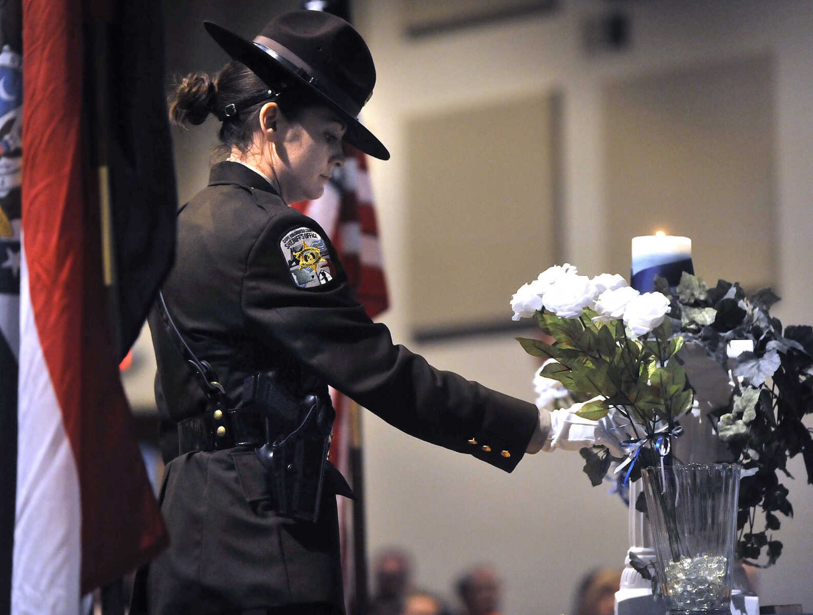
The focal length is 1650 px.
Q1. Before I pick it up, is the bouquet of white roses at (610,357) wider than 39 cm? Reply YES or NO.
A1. NO

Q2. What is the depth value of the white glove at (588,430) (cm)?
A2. 280.3 cm

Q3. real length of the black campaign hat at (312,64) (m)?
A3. 0.385 m

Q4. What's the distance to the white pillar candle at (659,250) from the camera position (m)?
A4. 2.979 m

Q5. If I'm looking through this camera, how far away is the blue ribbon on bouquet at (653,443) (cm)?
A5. 271.5 cm

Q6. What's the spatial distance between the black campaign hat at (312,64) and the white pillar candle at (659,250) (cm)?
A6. 71.0 cm

